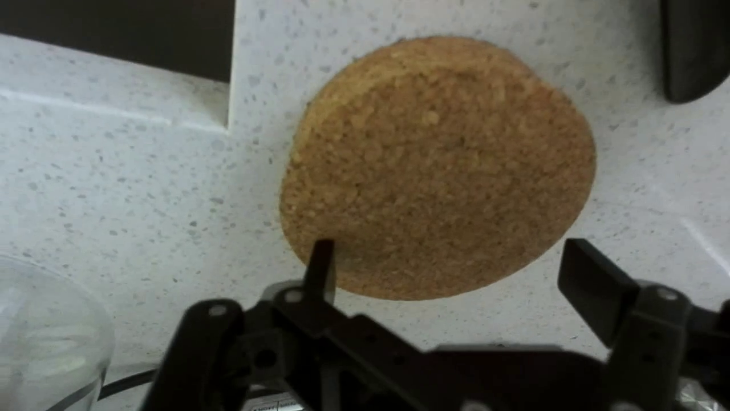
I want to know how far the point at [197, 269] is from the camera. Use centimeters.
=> Roughly 20.8cm
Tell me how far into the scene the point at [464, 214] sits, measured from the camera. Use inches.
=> Roughly 5.9in
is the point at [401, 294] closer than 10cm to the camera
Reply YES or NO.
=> NO
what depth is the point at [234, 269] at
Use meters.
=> Roughly 0.211m
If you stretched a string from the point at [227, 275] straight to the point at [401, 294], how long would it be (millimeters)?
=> Roughly 92mm
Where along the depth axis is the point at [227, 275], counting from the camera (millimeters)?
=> Roughly 214mm
